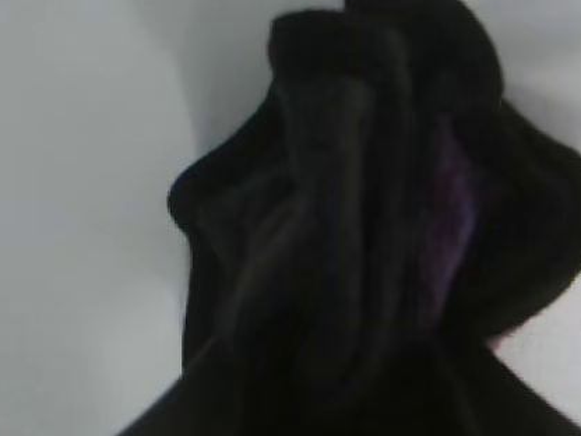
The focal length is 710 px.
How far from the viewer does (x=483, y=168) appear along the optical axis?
4.82 inches

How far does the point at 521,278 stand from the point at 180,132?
7.3 centimetres

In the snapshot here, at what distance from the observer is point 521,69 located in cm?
12.9

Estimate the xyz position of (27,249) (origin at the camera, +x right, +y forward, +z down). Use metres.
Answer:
(-0.059, 0.166, 0.007)

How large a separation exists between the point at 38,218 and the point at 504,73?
0.342 ft

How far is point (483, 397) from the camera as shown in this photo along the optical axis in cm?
8.5

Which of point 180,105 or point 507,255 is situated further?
point 180,105

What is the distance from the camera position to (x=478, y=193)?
12.2 centimetres

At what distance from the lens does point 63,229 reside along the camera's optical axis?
0.162m

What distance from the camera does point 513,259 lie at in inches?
4.82

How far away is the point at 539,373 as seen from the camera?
146mm

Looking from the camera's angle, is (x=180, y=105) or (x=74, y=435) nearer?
(x=180, y=105)

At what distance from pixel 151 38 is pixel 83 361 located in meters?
0.077

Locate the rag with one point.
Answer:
(379, 194)

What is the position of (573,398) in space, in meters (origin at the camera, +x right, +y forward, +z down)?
(0.057, 0.146, 0.036)

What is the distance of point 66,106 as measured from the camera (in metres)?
0.153

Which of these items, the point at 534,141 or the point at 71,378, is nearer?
the point at 534,141
